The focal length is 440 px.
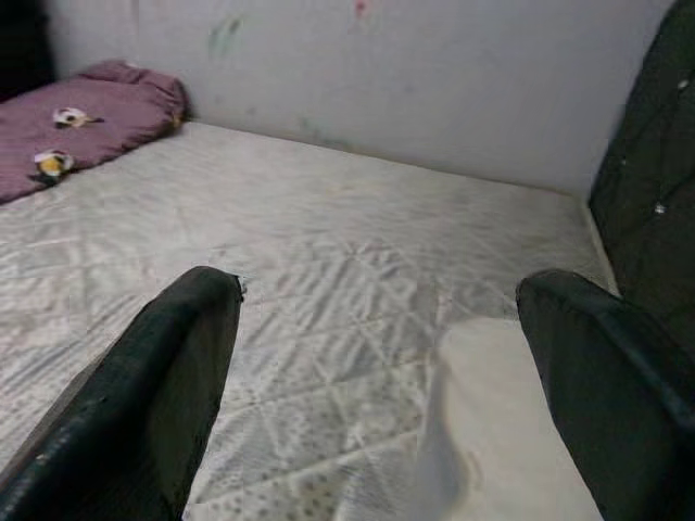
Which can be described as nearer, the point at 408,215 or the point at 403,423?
the point at 403,423

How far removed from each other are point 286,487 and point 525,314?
1.467ft

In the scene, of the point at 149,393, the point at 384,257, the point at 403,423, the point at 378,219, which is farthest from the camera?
the point at 378,219

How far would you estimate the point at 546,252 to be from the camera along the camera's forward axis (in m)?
0.91

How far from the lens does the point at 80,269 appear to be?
75.9 centimetres

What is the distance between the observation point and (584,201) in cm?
112.7

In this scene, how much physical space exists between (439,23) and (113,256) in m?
0.93

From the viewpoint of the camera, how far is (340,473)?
48.8cm

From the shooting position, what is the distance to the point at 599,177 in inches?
42.16

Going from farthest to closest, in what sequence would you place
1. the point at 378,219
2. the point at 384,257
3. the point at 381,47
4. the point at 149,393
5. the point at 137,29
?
the point at 137,29 > the point at 381,47 > the point at 378,219 > the point at 384,257 > the point at 149,393

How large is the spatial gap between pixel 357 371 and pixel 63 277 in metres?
0.52

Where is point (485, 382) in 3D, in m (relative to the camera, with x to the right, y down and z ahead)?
(0.139, 0.126, 0.442)

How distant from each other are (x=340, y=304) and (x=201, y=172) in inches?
24.26

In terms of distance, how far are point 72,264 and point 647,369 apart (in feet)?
2.88

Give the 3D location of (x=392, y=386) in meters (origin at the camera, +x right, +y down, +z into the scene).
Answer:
(0.061, 0.176, 0.594)

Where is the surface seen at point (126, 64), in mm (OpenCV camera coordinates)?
(-734, -640, 1467)

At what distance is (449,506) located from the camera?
34.0 cm

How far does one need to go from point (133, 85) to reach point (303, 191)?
30.23 inches

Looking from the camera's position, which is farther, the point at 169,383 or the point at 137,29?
the point at 137,29

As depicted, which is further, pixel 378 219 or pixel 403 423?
pixel 378 219

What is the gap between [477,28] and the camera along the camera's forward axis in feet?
3.52

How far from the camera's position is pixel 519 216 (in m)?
1.03

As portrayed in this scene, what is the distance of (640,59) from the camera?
0.97m
